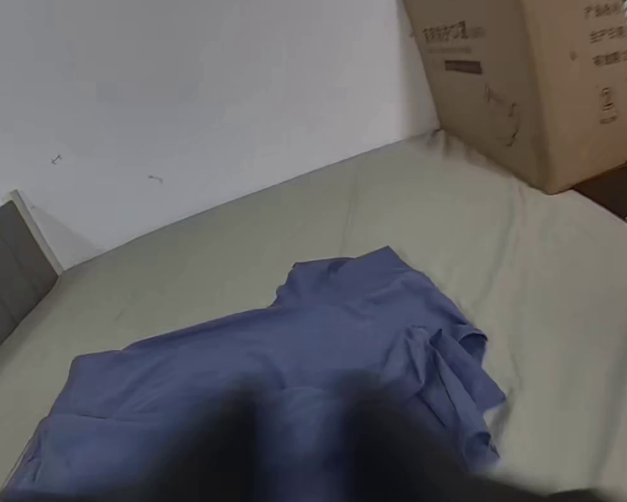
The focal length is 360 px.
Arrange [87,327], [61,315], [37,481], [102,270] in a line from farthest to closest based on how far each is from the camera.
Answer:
[102,270] > [61,315] > [87,327] > [37,481]

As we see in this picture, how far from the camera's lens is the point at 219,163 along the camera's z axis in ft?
3.592

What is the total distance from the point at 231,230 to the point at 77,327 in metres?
0.453

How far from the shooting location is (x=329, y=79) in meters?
0.987

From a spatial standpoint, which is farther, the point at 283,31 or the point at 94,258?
the point at 94,258

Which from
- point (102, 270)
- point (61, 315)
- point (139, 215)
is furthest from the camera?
point (139, 215)

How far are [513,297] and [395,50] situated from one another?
0.852 m

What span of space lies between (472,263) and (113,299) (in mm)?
779

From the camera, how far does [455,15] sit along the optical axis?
2.028 feet

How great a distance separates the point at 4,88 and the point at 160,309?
3.530 feet

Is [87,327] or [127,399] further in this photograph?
[87,327]

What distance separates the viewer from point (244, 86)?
3.231ft

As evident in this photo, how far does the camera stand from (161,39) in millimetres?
895

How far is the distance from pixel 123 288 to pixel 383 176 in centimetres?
70.1

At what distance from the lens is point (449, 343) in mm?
360

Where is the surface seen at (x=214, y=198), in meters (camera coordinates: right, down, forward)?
(-0.323, -0.170, 1.149)

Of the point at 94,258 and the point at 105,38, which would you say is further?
the point at 94,258

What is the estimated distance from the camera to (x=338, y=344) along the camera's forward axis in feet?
1.401

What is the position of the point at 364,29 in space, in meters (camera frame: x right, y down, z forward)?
(0.153, -0.638, 0.917)

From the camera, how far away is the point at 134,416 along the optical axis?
16.59 inches

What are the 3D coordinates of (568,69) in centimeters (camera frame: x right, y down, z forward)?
(40.7, -27.7, 43.5)

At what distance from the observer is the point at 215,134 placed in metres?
1.050

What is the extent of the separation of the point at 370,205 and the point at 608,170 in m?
0.485
